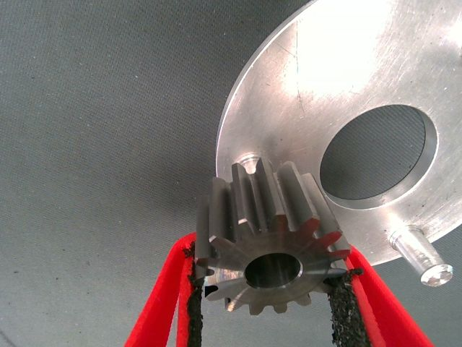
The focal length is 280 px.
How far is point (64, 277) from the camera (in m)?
0.148
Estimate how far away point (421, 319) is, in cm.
20.2
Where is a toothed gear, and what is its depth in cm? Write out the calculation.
Pixel: (270, 243)
Edges: (196, 273), (326, 205)
Apparent size = sqrt((326 - 196)**2 + (273 - 205)**2) = 147 px
True size ~ 3.9 cm
Depth = focal length * true size / apparent size = 280 * 3.9 / 147 = 7.4 cm
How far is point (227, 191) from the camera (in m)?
0.082
